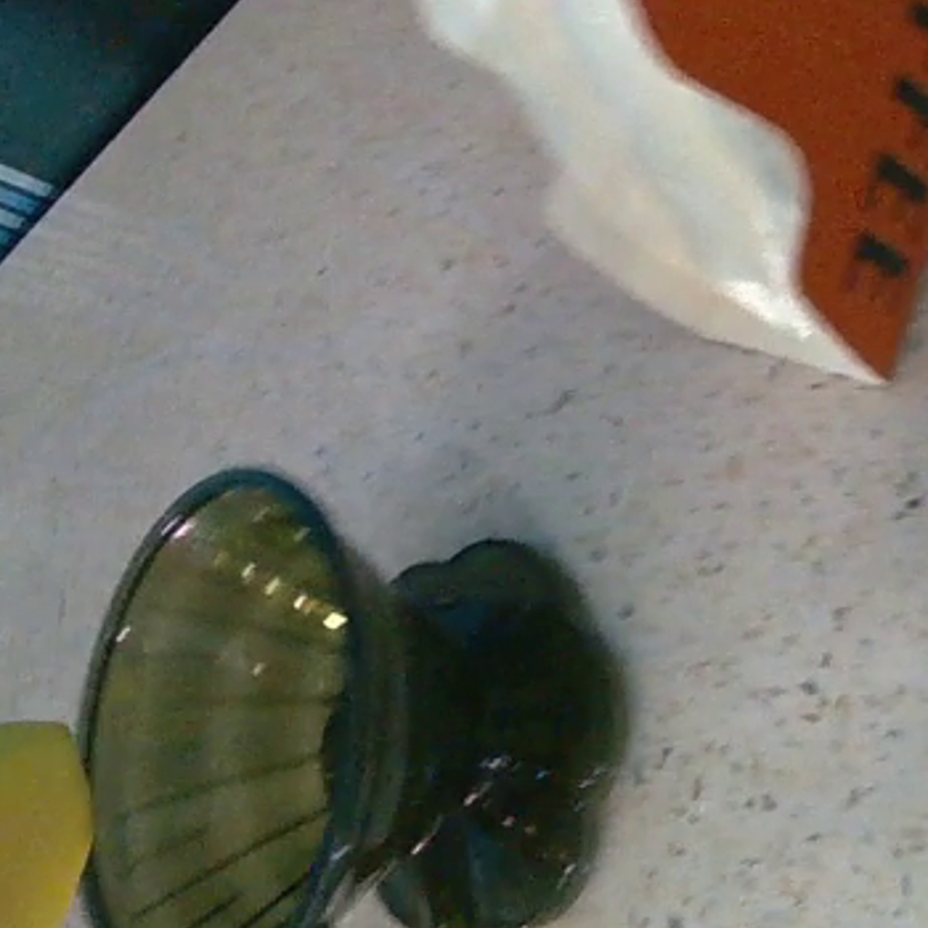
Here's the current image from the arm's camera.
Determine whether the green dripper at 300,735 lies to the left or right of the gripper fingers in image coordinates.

Left

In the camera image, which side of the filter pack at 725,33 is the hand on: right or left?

Left

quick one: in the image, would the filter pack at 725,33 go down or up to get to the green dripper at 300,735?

Down

